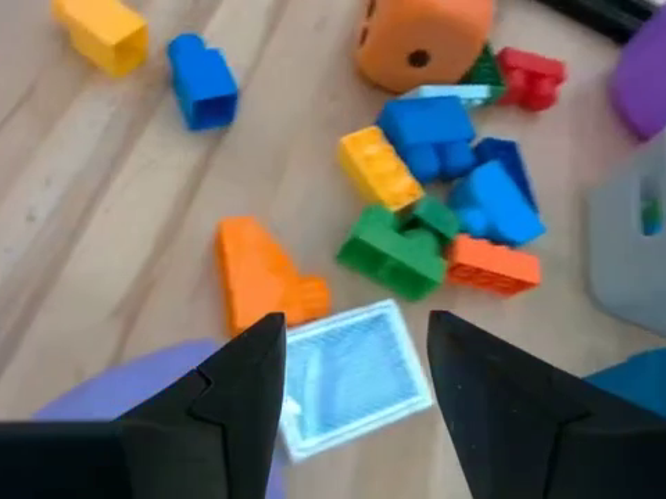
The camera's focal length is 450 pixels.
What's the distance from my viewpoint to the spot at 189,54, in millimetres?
The depth is 282 mm.
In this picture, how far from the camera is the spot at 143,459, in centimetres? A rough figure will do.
Roughly 4 cm from the viewpoint.
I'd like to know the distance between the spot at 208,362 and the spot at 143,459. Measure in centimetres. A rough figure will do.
About 4 cm apart.
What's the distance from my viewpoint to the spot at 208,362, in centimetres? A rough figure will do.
Roughly 8 cm from the viewpoint.
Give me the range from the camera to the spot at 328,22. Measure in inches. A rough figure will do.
About 15 in from the camera.
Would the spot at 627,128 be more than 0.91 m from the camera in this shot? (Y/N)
N
